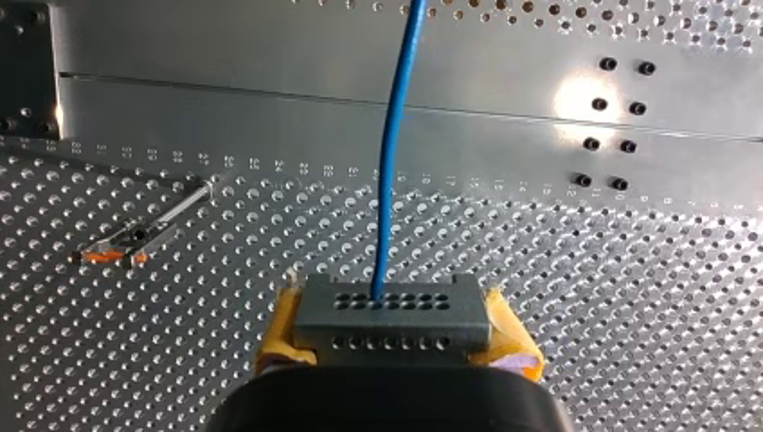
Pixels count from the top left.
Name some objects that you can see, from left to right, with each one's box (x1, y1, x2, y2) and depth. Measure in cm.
black metal plate: [0, 4, 59, 139], 40.9 cm
black screw: [0, 117, 18, 131], 41.9 cm
black screw: [29, 11, 47, 25], 39.7 cm
black screw: [40, 122, 58, 133], 42.0 cm
black screw: [599, 58, 617, 72], 41.3 cm
black screw: [630, 103, 646, 115], 42.2 cm

